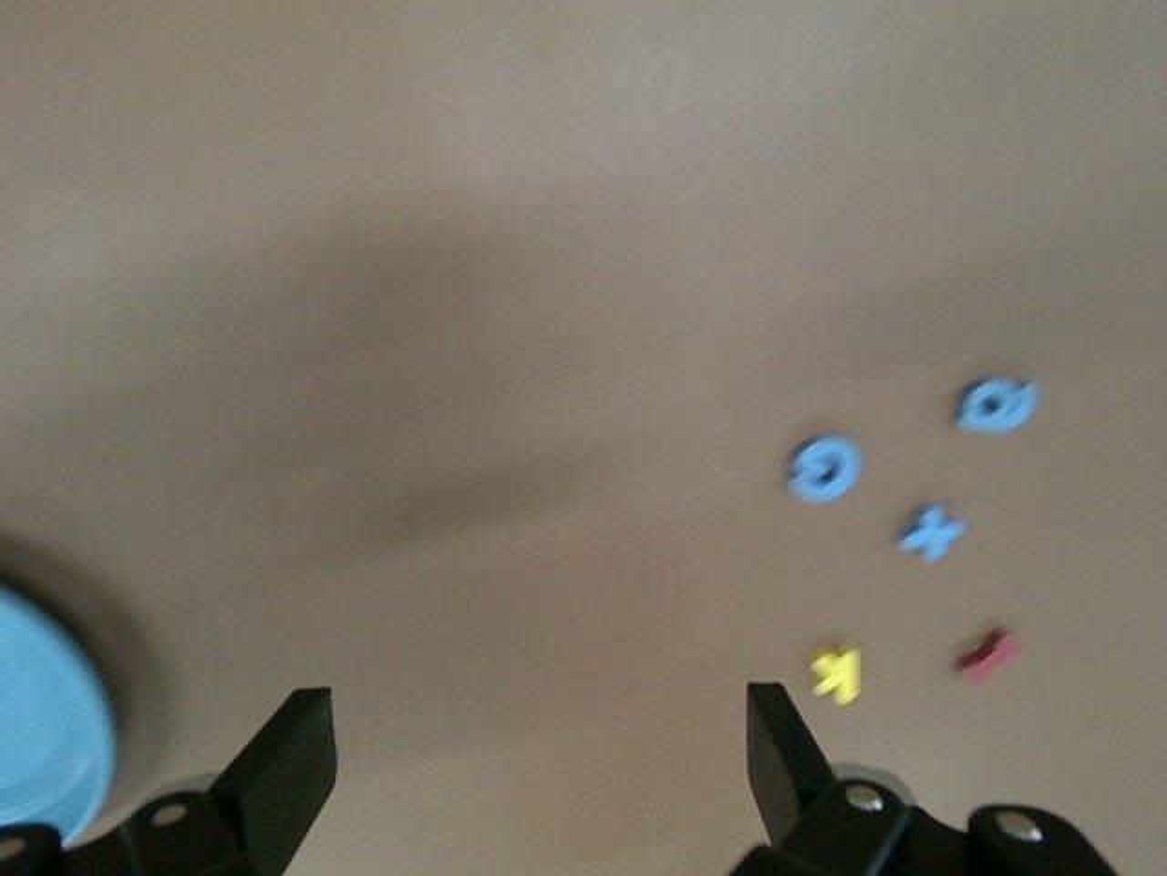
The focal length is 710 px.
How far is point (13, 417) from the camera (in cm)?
31.3
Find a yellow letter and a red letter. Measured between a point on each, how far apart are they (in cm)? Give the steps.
Yellow letter: at (837, 674), depth ~ 38.6 cm
Red letter: at (985, 650), depth ~ 39.3 cm
Gap across the image ~ 8.7 cm
Depth gap = 39.3 - 38.6 = 0.7 cm
Straight-line distance = sqrt(gap across the image**2 + depth gap**2) = sqrt(8.7**2 + 0.7**2) = 8.7 cm
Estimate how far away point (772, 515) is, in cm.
35.8
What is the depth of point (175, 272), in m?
0.296
